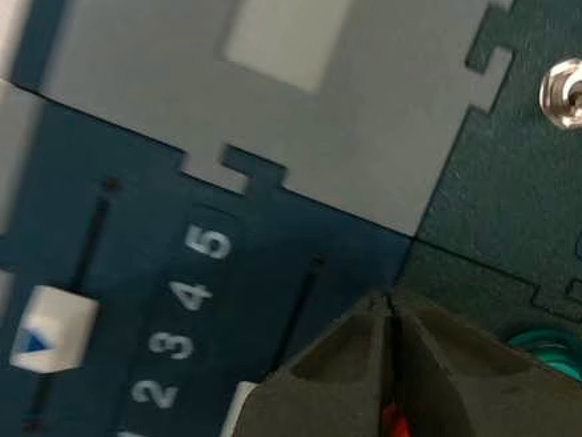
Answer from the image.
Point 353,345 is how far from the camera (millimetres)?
Approximately 102 mm.
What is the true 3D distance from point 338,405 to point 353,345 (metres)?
0.023 m
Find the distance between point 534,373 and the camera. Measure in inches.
About 3.3 in from the camera.
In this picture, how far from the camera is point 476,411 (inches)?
I'd say 3.0 in.
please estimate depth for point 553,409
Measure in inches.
Point 553,409 sits about 2.9 in away.
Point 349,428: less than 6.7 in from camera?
Yep.
